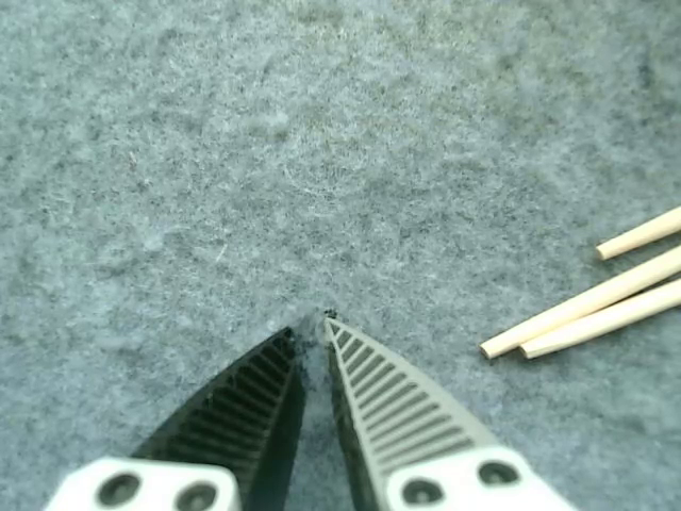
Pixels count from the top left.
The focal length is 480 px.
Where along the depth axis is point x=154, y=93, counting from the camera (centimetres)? 14.2cm
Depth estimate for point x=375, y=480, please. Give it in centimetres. 7.7cm
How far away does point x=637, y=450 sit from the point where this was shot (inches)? 4.9in
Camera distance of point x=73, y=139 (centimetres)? 14.3cm
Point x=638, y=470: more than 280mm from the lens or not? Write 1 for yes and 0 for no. 0
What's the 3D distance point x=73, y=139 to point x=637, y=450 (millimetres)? 179mm
